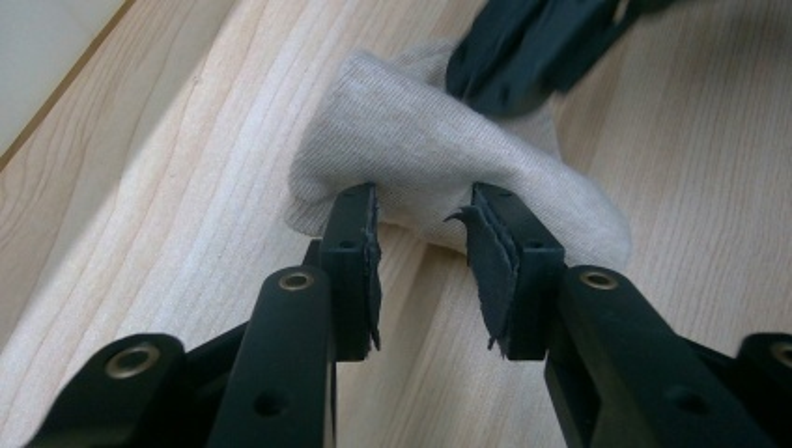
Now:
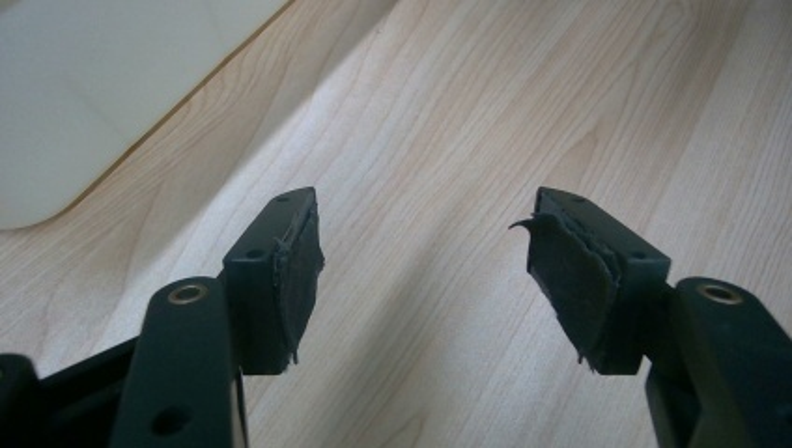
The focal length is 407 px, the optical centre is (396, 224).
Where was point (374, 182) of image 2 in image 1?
[203, 287]
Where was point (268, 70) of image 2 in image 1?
[61, 161]
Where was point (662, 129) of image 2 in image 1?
[559, 143]
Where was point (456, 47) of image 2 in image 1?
[294, 83]
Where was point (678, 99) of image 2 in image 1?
[577, 98]
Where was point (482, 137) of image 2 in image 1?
hidden
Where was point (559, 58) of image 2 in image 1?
hidden
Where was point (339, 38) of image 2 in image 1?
[147, 100]
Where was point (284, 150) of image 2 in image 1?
[89, 266]
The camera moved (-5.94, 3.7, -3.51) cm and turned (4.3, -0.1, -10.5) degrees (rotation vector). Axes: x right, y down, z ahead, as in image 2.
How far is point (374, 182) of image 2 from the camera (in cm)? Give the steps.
Same point in image 1: (203, 287)
Lens distortion: small
Without the rotation = (203, 287) rotated by (-4.3, 0.1, 10.5) degrees = (191, 282)
Parallax in x = 191 - 374 = -183 px
Pixels from centre = 191 - 396 = -205 px
Depth = (focal length * move right - pixels from centre * move ahead) / parallax = (407 * (-5.94) - (-205) * (-3.51)) / (-183) = (-2417.58 - 719.55) / (-183) = -3137.13 / (-183) = 17.1 cm
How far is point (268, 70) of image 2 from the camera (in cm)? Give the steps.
Same point in image 1: (61, 161)
Lens distortion: small
Without the rotation = (61, 161) rotated by (-4.3, 0.1, 10.5) degrees = (81, 133)
Parallax in x = 81 - 268 = -187 px
Pixels from centre = 81 - 396 = -315 px
Depth = (focal length * move right - pixels from centre * move ahead) / parallax = (407 * (-5.94) - (-315) * (-3.51)) / (-187) = (-2417.58 - 1105.65) / (-187) = -3523.23 / (-187) = 18.8 cm
